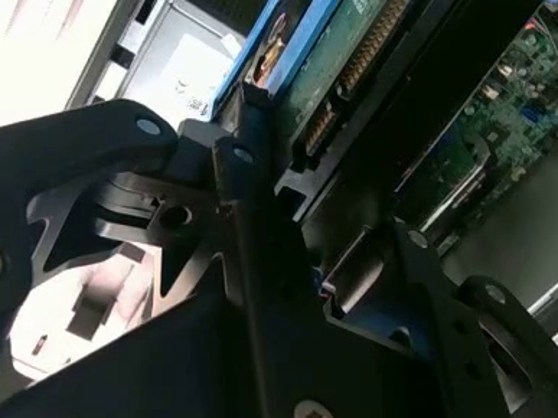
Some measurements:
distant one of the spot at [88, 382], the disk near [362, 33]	disk near [362, 33]
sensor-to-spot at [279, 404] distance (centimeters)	6.6
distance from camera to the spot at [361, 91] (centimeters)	12.3
